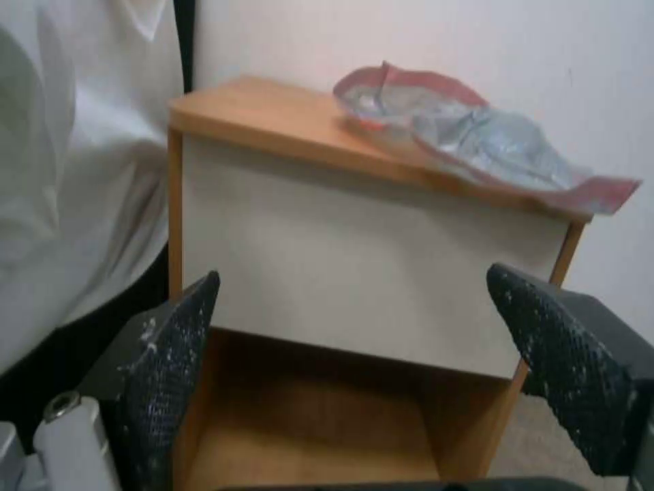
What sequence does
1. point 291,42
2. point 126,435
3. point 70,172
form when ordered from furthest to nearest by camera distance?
point 291,42 → point 70,172 → point 126,435

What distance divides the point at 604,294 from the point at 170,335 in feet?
3.182

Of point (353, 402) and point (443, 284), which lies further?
point (353, 402)

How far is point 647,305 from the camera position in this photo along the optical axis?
782mm

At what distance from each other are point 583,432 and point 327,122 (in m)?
0.311

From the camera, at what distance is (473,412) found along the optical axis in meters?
0.445

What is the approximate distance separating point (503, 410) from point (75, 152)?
47.3 centimetres

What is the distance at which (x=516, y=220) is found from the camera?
0.314 m

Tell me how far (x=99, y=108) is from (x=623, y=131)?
85.5 cm

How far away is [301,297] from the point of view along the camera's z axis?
33.6cm

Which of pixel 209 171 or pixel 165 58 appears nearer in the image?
pixel 209 171

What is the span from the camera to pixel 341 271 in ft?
1.075

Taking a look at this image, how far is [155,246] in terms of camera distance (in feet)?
1.289

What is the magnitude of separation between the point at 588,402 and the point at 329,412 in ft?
1.754

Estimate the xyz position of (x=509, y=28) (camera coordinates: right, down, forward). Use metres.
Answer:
(0.315, -0.288, 0.557)

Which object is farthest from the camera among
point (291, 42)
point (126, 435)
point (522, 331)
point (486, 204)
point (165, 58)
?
point (291, 42)

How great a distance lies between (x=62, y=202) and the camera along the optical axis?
9.67 inches

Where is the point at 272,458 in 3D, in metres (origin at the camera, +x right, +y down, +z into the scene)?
(-0.081, 0.236, 0.498)

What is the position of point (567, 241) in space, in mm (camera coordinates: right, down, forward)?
(236, -7, 318)

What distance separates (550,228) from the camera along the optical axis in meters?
0.317

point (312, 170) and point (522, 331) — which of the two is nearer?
point (522, 331)

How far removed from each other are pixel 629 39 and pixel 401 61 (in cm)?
40.4

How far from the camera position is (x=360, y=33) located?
547 millimetres
